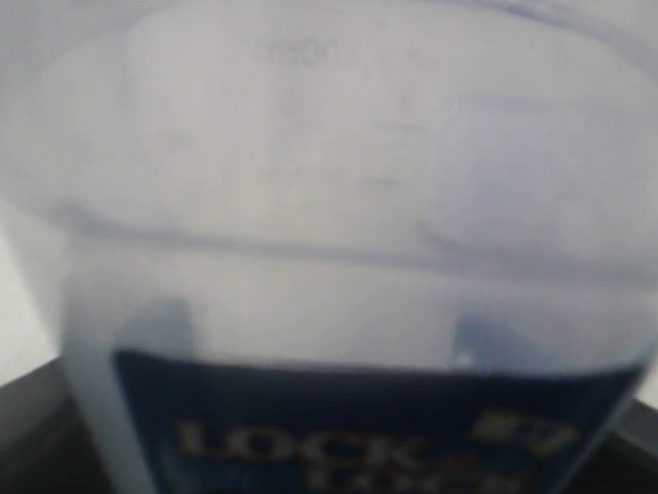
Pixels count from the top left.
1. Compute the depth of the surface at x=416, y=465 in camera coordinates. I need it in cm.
Around 5.6 centimeters.
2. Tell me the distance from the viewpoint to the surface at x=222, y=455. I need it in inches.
2.2 inches.
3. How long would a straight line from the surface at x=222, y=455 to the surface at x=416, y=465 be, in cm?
Roughly 2.2 centimeters.
